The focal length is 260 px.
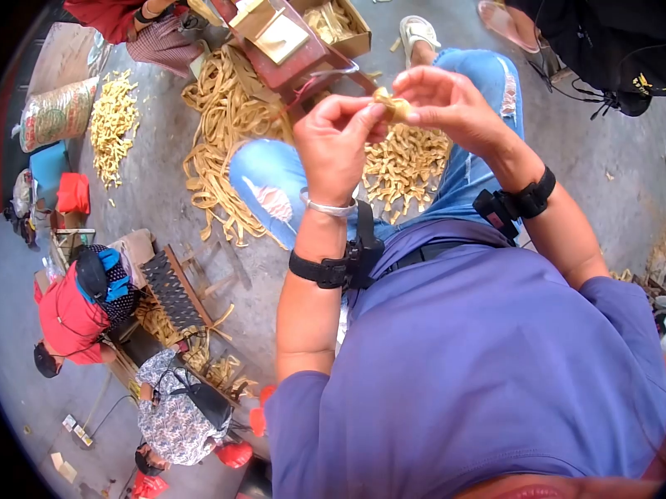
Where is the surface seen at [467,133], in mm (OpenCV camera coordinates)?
(129, -113, 205)

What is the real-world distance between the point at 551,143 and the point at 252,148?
96.2 cm

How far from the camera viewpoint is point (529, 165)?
0.20 m

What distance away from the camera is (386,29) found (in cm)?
60.7

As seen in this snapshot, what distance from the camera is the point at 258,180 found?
0.37 m

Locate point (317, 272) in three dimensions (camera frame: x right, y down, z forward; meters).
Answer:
(-0.017, 0.024, 0.267)

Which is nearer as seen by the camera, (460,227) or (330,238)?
(330,238)

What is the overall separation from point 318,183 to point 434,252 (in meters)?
0.19

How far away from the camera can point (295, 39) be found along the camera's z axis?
31.8 cm

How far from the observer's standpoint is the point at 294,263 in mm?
274

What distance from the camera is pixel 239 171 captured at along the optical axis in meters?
0.37

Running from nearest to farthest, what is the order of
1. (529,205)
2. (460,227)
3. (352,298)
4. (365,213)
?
(529,205)
(460,227)
(352,298)
(365,213)

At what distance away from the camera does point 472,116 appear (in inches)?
7.48

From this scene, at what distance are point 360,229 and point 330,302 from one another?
0.17 metres

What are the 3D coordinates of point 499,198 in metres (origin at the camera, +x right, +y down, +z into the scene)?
(0.194, -0.060, 0.250)

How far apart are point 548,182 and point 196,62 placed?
46.17 inches

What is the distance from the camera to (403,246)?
35.3 centimetres

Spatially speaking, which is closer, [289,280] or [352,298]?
[289,280]

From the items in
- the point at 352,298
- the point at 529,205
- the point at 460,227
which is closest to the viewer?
the point at 529,205

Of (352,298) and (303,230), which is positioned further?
(352,298)

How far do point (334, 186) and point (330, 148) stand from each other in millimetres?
35

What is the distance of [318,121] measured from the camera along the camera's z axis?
0.21 m

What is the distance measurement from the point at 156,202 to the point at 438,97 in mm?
1359
